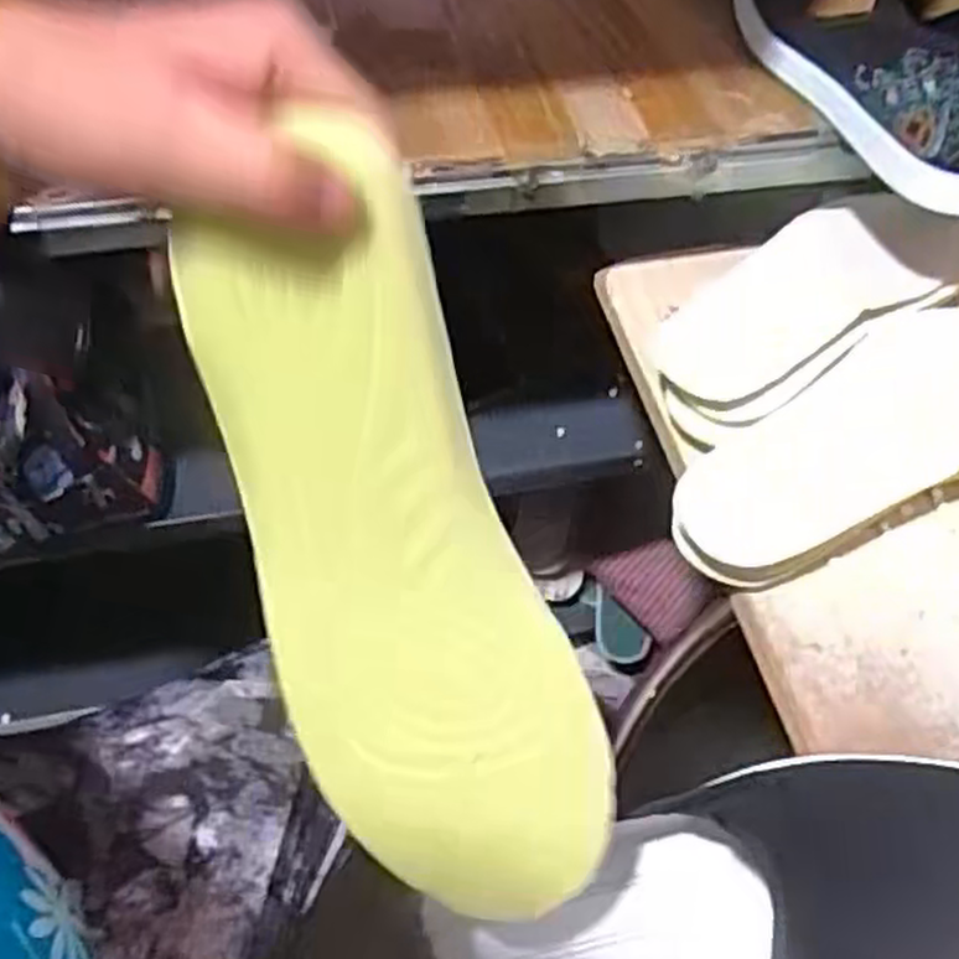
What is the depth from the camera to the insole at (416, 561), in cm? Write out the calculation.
Opposite edges: (283, 110), (565, 900)
True span across the line of sight ≈ 24.4 cm
Span in the image = √((565 - 283)² + (900 - 110)²) = 839 px
Focal length ≈ 950 px
Depth = focal length · true span / span in the image = 950 · 24.4 / 839 = 27.6 cm
